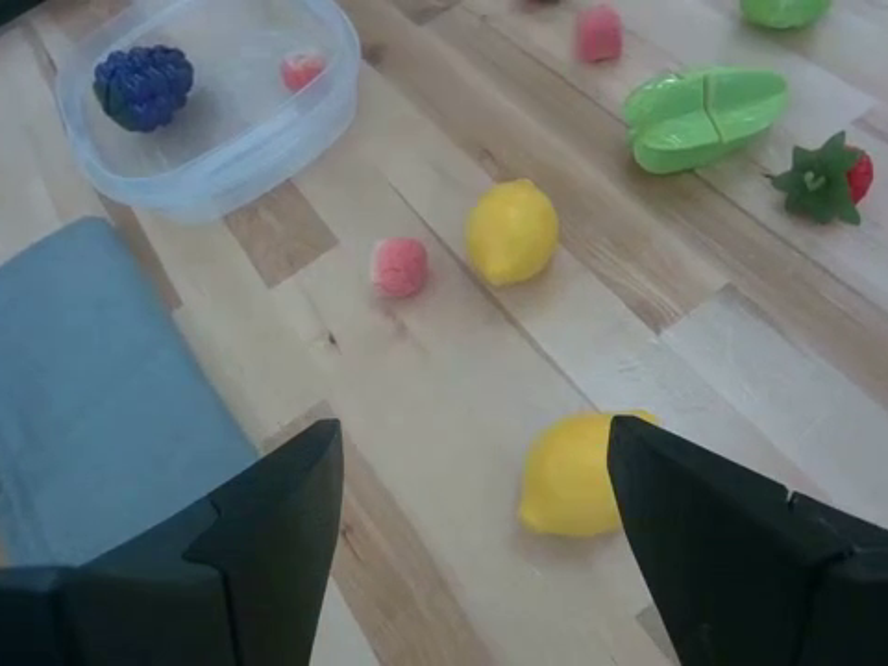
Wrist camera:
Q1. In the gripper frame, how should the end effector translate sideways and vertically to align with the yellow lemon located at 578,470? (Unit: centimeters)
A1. You'd move 4.6 cm right and 6.6 cm down.

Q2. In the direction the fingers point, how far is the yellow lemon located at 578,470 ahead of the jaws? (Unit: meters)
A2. 0.090 m along the approach axis.

